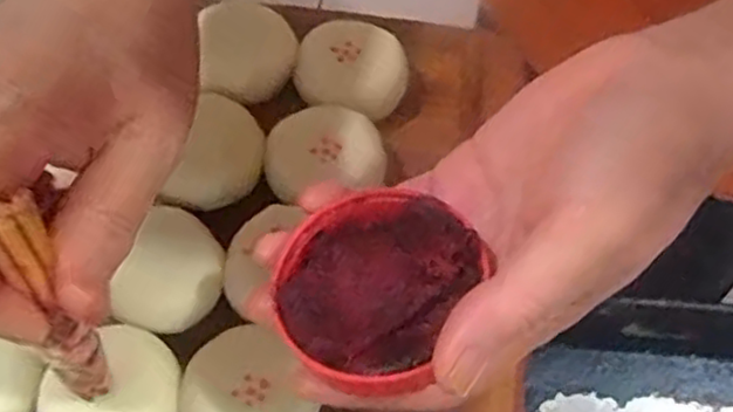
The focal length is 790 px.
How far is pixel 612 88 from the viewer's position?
23.4cm

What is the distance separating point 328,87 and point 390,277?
0.125 meters

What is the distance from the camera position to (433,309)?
0.242m

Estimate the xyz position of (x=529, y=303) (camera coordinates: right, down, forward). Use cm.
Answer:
(4.3, 2.6, 20.8)

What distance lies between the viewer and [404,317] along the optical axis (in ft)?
0.797

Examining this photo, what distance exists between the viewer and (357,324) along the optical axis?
244 mm

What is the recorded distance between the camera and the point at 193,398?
280 millimetres

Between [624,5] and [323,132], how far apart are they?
12.18 inches

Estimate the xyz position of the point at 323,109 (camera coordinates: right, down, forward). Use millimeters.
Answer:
(-18, -40, 345)

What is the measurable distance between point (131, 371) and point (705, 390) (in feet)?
1.182

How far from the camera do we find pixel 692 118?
0.220m

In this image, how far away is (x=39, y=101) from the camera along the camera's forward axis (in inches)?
7.99

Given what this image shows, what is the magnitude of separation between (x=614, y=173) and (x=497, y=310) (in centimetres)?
4.8

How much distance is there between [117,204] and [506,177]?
0.123 metres

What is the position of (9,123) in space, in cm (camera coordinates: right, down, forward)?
(-8.7, -2.0, 19.8)

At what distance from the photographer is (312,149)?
1.093 ft

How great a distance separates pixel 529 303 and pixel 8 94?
14.2cm

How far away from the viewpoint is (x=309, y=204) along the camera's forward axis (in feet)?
0.868
